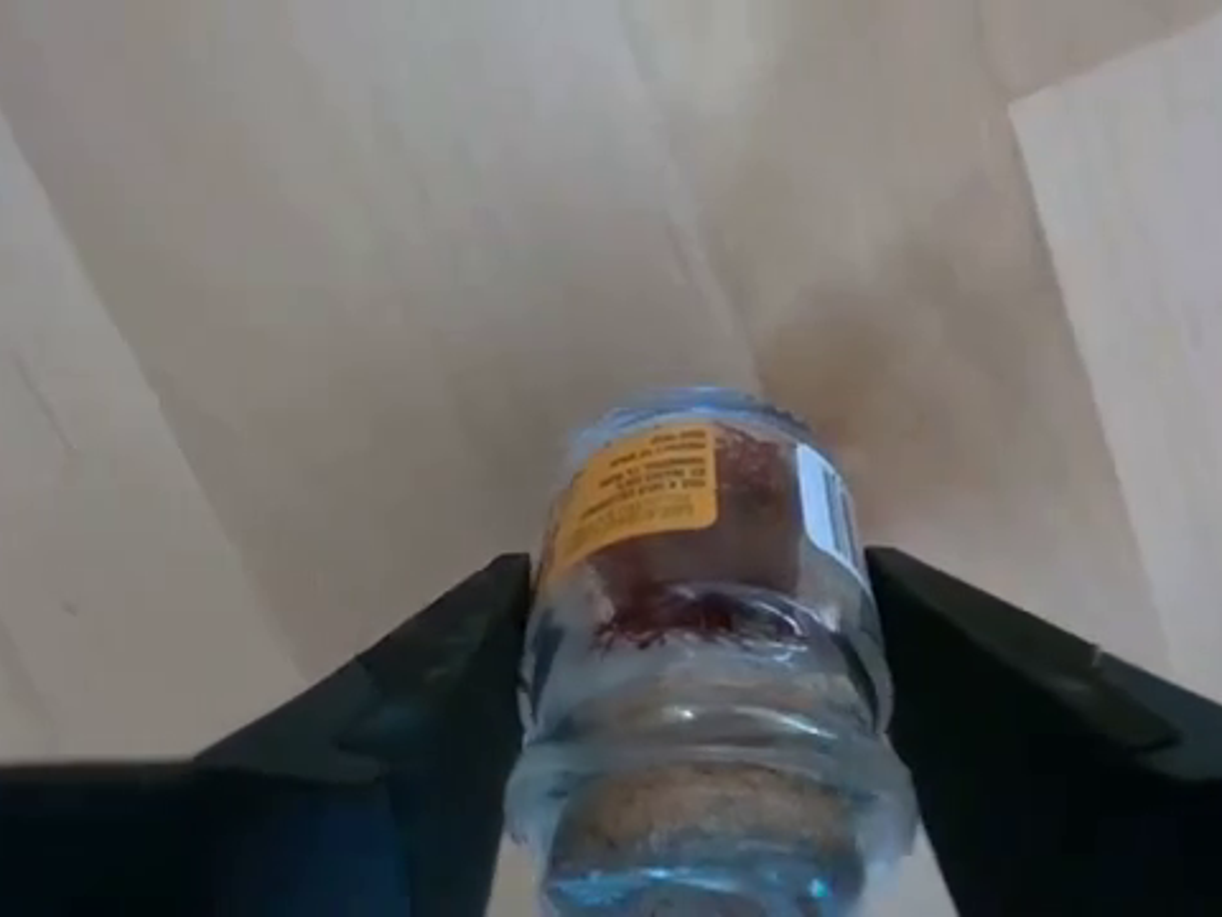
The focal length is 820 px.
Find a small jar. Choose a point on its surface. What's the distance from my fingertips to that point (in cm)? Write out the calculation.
Where the fingertips would meet: at (693, 604), depth ≈ 10.9 cm
Small jar: at (711, 798), depth ≈ 7.1 cm
Forward = object depth - fingertip depth = 7.1 - 10.9 = -3.8 cm
Right of the fingertips ≈ -0.2 cm
Down from the fingertips ≈ 1.1 cm
Total distance = √(forward² + right² + down²) = √((-3.8)² + (-0.2)² + 1.1²) = 4.0 cm
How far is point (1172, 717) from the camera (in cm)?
6.4
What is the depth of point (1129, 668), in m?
0.073
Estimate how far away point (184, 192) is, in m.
0.124
